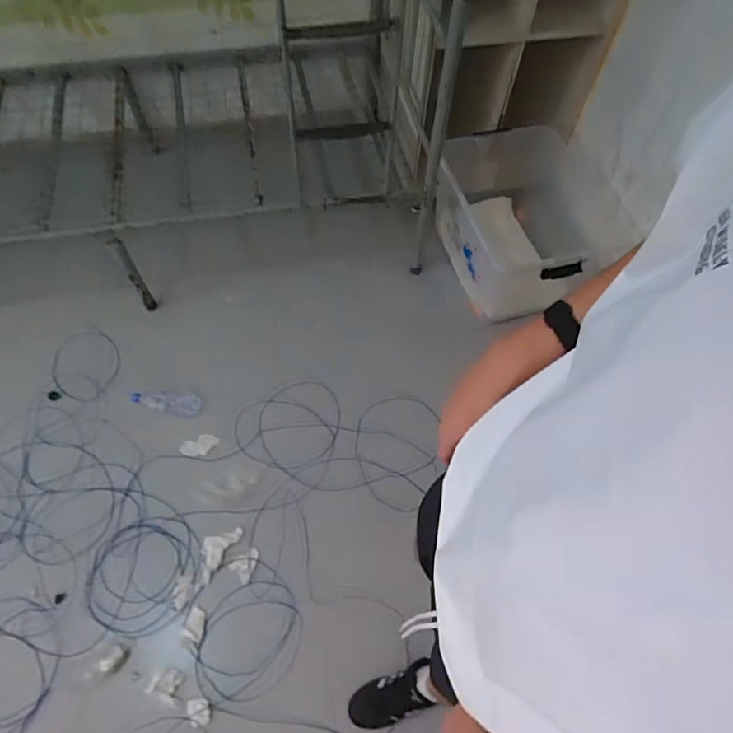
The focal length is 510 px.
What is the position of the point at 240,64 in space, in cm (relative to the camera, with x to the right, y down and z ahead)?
(-59.2, -142.4, 240.0)

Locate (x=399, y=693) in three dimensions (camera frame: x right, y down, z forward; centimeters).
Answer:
(8.0, 78.5, 122.4)

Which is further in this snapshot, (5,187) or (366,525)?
(5,187)

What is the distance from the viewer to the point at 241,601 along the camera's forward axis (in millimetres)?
1402

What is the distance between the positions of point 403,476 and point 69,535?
1.01 m

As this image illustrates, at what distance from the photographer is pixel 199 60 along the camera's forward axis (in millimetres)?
2358

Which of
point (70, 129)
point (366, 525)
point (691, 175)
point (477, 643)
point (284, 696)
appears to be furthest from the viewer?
point (70, 129)

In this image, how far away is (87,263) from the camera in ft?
5.66

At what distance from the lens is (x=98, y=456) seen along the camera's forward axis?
5.351 ft

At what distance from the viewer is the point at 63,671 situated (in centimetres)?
131.5

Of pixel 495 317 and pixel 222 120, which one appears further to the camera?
pixel 222 120

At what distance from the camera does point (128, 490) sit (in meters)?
1.57

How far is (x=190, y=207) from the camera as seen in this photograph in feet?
5.59

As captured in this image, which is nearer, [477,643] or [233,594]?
[477,643]

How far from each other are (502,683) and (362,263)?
1833mm

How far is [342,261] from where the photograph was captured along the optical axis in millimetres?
2049

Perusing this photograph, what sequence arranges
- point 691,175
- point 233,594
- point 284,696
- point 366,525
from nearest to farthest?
point 691,175 < point 284,696 < point 233,594 < point 366,525

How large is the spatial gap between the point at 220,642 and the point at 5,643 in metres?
0.58

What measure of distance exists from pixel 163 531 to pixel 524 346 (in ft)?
4.39

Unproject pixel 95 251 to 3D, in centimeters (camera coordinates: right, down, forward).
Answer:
(-90.2, -38.2, 169.0)

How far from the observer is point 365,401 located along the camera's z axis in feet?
5.74

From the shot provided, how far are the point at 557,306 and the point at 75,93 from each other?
2.40 m

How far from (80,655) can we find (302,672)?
0.59 meters
